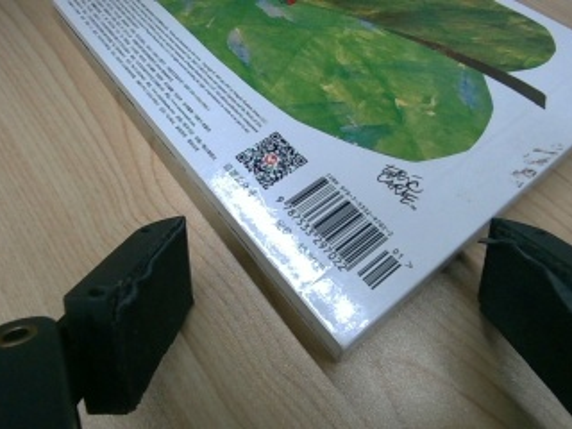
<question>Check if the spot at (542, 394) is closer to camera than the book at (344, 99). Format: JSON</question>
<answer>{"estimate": true}</answer>
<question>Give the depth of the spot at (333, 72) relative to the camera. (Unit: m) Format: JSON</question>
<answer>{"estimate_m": 0.126}</answer>
